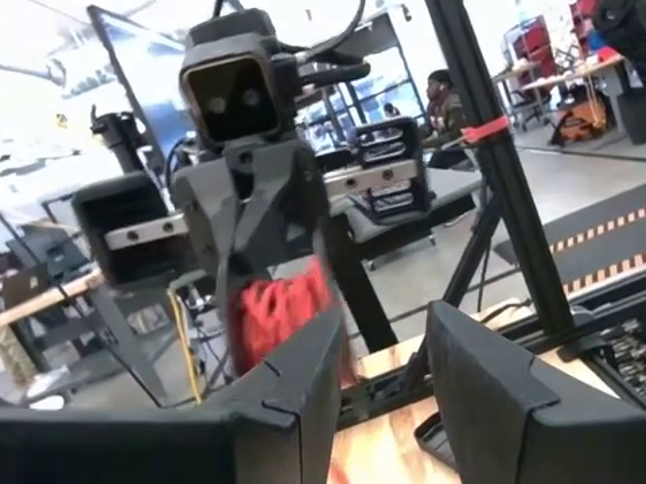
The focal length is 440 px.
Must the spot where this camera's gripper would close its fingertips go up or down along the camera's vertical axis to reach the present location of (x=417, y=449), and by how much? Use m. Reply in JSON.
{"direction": "down", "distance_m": 0.239}

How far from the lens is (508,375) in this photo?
2.60 inches

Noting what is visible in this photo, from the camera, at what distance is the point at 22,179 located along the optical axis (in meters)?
4.821

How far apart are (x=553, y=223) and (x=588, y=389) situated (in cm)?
342.7

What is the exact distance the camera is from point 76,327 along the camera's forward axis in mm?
3598

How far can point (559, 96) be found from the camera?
503.5 cm

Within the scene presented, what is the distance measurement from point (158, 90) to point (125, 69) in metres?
0.100

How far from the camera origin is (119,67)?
86.8cm

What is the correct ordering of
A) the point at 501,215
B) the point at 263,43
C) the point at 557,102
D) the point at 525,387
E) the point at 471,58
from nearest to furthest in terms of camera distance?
the point at 525,387 < the point at 263,43 < the point at 471,58 < the point at 501,215 < the point at 557,102

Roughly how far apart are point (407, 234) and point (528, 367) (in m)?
0.990

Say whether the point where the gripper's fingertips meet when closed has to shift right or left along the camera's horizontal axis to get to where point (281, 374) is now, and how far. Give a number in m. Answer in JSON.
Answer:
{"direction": "left", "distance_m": 0.023}

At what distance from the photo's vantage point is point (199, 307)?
1157 mm

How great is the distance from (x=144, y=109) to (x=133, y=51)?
5.82 inches

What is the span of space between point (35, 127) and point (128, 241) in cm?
544.9

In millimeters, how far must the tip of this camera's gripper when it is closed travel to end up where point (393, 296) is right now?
3136

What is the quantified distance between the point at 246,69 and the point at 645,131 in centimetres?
484.4

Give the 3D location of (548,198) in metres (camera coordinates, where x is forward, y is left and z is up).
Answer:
(3.625, -1.940, 0.376)

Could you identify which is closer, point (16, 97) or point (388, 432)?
point (388, 432)

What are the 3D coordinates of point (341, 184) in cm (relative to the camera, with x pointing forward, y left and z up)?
(23.2, -1.0, 3.0)

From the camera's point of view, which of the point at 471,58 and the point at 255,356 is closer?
the point at 255,356

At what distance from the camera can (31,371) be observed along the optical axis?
3.642 metres

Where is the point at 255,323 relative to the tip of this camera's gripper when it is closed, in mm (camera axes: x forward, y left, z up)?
(51, 42, -9)

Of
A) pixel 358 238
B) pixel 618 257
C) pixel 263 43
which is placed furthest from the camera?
pixel 618 257

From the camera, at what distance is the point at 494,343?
0.077 meters

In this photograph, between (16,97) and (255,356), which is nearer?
(255,356)

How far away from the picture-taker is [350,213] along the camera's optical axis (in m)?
1.156

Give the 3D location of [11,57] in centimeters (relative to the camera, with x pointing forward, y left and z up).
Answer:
(437.6, 298.5, 177.9)
